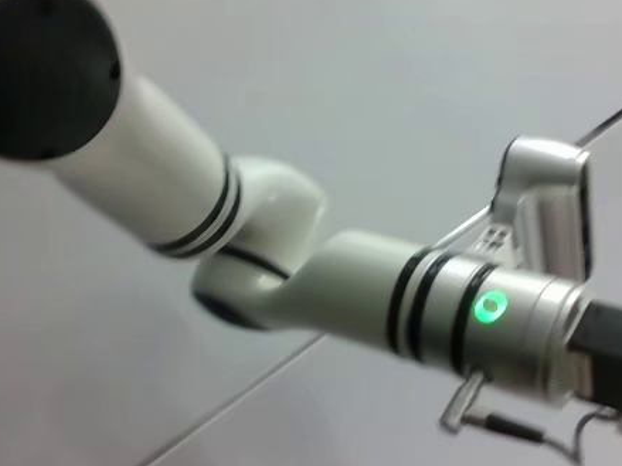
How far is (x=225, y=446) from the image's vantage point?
22.14 inches

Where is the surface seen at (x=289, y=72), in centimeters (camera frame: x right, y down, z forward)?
(-1.4, -10.7, 58.0)

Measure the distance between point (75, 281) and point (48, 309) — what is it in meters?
0.022

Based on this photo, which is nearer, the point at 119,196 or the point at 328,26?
the point at 119,196

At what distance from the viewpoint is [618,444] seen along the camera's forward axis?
712mm

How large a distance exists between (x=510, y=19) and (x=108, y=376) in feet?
1.284

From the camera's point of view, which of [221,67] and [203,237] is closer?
[203,237]

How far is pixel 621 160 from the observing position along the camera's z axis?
0.701 m

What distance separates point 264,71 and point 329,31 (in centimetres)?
5.7

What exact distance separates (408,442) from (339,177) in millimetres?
201

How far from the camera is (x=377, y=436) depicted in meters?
0.612

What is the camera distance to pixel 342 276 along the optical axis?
1.282 ft

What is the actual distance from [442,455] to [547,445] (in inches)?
3.82

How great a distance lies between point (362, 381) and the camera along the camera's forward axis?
60.6 centimetres

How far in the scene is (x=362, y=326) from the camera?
1.271 feet

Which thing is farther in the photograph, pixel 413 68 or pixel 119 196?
pixel 413 68

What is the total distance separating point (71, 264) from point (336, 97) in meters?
0.209

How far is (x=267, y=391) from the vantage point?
0.575 metres

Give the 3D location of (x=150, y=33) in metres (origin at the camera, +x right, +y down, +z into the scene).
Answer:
(-0.098, -0.123, 0.542)

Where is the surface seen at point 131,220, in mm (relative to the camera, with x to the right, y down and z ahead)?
(-76, -5, 370)

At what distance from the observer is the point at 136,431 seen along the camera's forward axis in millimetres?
536
